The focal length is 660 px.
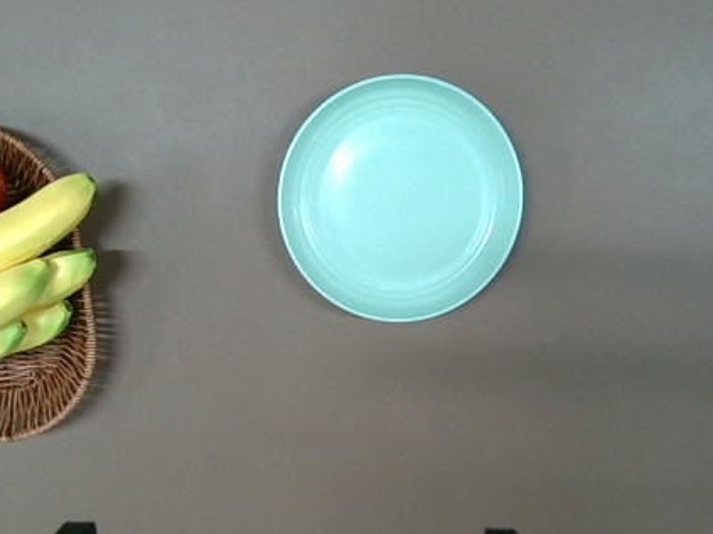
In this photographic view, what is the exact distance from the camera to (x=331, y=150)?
1.805ft

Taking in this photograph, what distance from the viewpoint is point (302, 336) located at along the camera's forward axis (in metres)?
0.58

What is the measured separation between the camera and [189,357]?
582 millimetres

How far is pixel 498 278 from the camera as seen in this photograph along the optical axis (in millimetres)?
571

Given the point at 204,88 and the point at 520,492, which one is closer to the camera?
the point at 204,88

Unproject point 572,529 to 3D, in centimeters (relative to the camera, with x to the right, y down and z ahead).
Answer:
(20.4, 24.9, 60.6)

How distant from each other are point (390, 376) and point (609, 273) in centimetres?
20.9

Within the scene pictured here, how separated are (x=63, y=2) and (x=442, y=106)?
12.62 inches

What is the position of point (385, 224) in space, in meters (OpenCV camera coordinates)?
(0.024, -0.035, 0.560)

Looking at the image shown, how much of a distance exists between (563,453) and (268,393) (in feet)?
0.91

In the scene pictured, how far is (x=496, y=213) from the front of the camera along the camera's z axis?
0.55 meters

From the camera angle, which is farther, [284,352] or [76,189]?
[284,352]

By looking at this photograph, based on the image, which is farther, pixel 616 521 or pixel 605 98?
pixel 616 521

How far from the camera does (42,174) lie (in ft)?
1.72

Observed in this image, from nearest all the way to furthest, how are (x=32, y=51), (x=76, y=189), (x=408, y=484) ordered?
(x=76, y=189) → (x=32, y=51) → (x=408, y=484)

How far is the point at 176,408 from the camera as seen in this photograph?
1.935 feet

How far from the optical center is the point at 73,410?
23.23 inches

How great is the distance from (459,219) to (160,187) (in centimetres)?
25.6

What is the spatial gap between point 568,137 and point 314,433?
1.113 ft

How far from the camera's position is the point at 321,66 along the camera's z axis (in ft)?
1.79

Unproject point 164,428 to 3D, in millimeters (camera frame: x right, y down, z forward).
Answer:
(-180, 151, 593)

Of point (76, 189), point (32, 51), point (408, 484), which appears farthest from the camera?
point (408, 484)

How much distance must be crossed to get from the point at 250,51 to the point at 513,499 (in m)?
0.46
